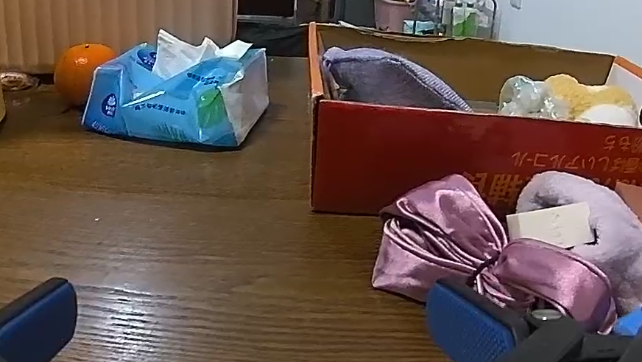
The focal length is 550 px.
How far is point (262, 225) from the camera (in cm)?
30.6
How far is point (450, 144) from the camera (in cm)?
29.1
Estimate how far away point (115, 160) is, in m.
0.38
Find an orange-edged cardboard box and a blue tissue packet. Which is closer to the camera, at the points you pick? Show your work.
Orange-edged cardboard box: at (372, 152), depth ≈ 29.8 cm
Blue tissue packet: at (217, 99), depth ≈ 38.6 cm
Compare the depths: 29.8 < 38.6
Closer to the camera: orange-edged cardboard box
